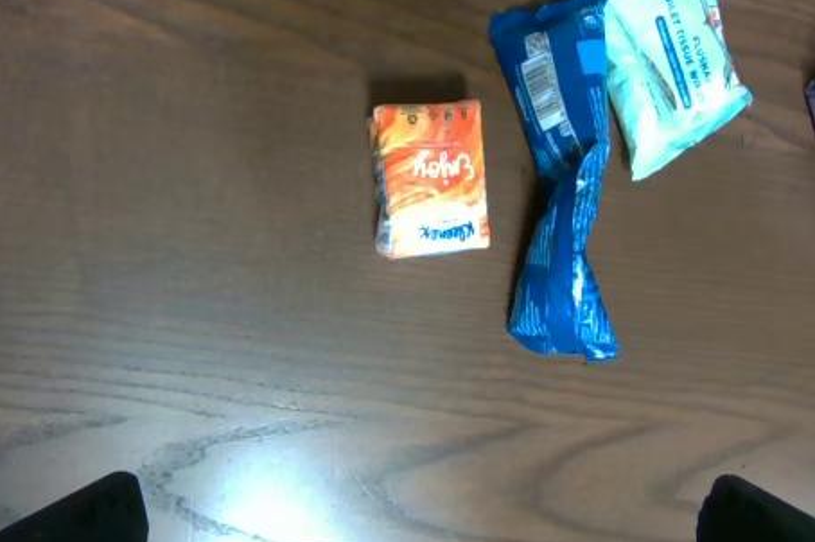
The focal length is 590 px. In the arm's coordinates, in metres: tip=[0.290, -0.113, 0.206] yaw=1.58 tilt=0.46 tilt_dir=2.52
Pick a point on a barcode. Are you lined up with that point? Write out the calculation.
Barcode: at (541, 76)
Spot straight below the gripper: (300, 327)
Offset right in the image ≈ 0.115 m
Offset up in the image ≈ 0.128 m
Image right, in the arm's axes = (cos(yaw), sin(yaw)) = (cos(1.58), sin(1.58)) = (-0.009, 1.000)
Image up, in the arm's axes = (-sin(yaw), cos(yaw)) = (-1.000, -0.009)
Move = offset right · image right + offset up · image up = 0.115 · (-0.009, 1.000) + 0.128 · (-1.000, -0.009) = (-0.129, 0.114) m
Goal = tip + move = (0.290, -0.113) + (-0.129, 0.114) = (0.161, 0.001) m
Length of the move = √((-0.129)² + 0.114²) = 0.172 m
Lined up (within 0.02 m)? 0.172 ≥ 0.02, so no
